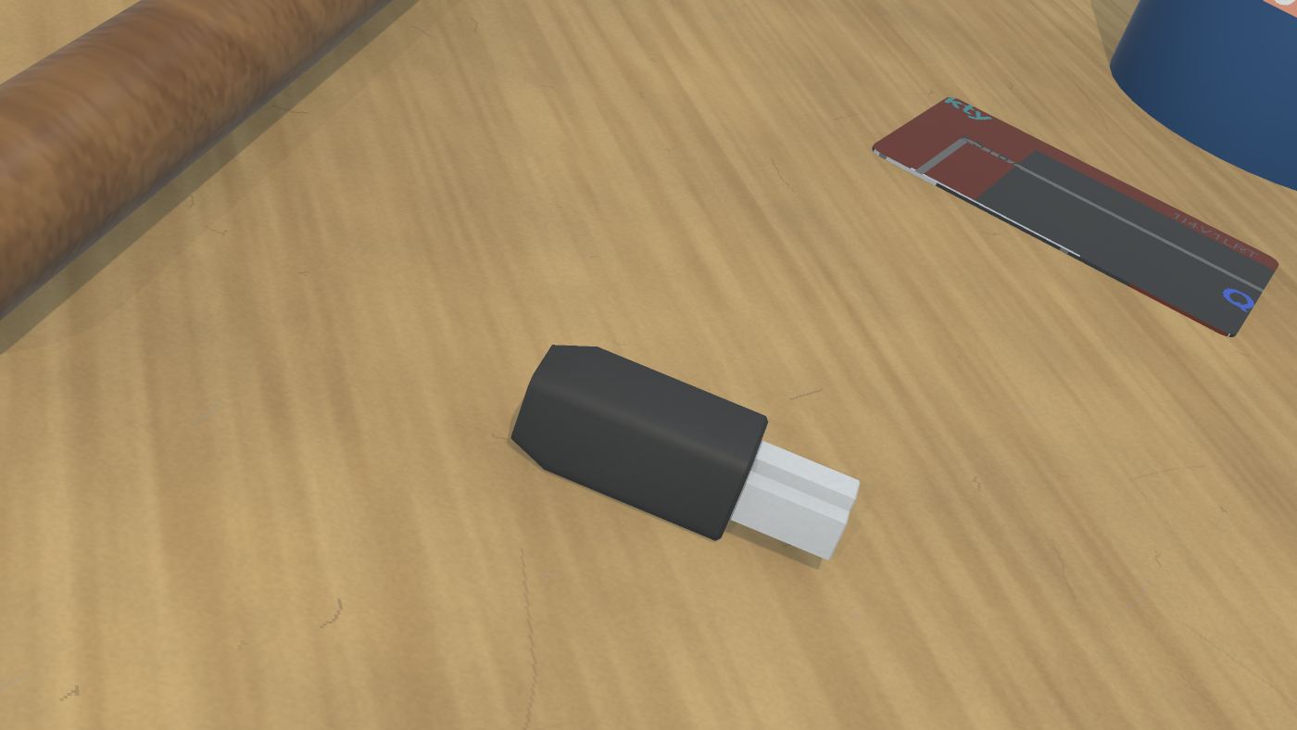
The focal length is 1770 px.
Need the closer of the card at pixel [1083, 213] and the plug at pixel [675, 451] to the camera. The plug is closer.
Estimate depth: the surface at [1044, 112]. I'd estimate 17.3 inches.
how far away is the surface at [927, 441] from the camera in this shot Depth: 11.3 inches.
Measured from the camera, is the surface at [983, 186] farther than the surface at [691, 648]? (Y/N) Y.
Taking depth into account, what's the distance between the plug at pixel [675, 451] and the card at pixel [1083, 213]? I get 7.2 inches.
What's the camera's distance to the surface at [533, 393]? It's roughly 9.5 inches from the lens.
